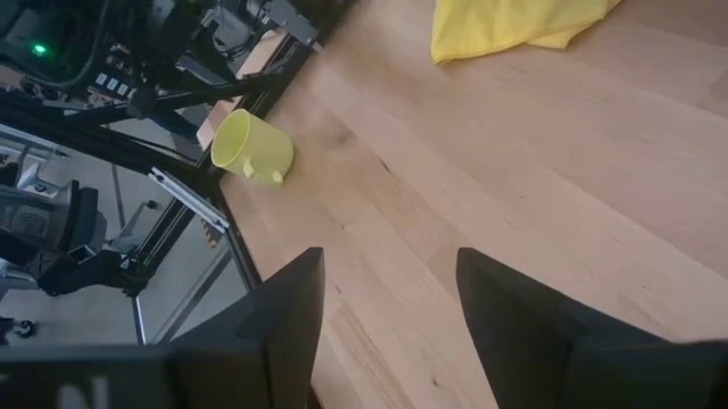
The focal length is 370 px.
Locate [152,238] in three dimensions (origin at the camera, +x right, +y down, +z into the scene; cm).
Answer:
(-39.1, 6.0, 68.1)

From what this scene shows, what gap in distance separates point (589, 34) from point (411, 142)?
0.647 ft

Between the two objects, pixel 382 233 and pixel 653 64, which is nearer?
pixel 653 64

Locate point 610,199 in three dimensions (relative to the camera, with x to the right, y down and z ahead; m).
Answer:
(0.192, -0.005, 0.289)

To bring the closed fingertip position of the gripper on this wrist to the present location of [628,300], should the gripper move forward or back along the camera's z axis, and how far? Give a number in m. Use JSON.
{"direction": "forward", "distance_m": 0.153}

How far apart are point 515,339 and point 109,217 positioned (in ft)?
10.660

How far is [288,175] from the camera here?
1.795 feet

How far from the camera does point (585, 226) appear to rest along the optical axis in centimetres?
29.4

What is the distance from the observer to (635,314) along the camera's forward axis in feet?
0.845

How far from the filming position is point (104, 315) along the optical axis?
248.4 cm

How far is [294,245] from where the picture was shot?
49.2 cm

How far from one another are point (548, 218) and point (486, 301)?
0.842 ft

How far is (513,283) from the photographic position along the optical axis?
83 millimetres

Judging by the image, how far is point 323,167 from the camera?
0.506 metres

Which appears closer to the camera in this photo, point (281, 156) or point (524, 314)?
point (524, 314)

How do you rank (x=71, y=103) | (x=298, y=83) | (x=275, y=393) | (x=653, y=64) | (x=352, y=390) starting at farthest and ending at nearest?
(x=298, y=83), (x=71, y=103), (x=352, y=390), (x=653, y=64), (x=275, y=393)

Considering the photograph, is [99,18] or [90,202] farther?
[90,202]

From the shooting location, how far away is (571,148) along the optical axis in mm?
319

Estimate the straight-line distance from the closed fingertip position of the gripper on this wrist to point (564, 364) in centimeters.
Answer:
5.3

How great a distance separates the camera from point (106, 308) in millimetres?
2492

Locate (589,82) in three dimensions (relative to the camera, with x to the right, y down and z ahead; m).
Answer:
(0.199, -0.110, 0.327)

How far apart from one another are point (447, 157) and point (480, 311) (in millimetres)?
316

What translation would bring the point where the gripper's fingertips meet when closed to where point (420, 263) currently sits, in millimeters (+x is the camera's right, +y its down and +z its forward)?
(44, 39, 262)

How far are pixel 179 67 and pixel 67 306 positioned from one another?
3.468 m

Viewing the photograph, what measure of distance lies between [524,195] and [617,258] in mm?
87

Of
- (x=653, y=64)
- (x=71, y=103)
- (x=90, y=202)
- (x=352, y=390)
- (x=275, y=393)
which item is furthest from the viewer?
(x=90, y=202)

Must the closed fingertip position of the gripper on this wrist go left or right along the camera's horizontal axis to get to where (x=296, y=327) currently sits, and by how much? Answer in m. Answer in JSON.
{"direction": "left", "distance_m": 0.024}
